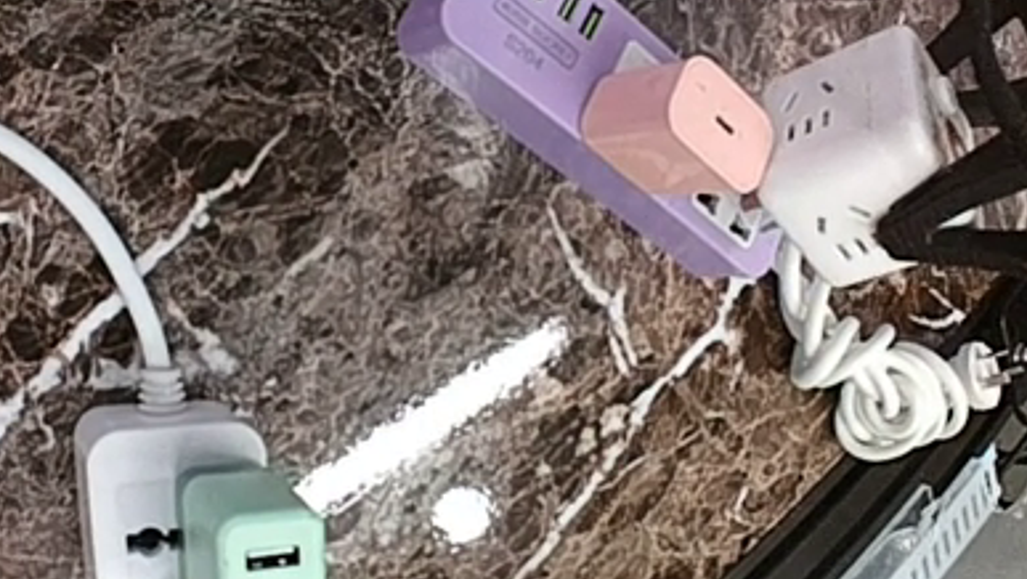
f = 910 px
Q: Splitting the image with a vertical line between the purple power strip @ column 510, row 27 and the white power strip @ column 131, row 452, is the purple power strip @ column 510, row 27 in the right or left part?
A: right
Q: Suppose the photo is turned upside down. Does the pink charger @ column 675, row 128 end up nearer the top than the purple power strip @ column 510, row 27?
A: yes
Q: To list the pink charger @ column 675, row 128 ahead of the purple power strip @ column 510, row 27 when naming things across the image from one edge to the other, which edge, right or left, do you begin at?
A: right
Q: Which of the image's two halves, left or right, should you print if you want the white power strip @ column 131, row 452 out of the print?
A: right
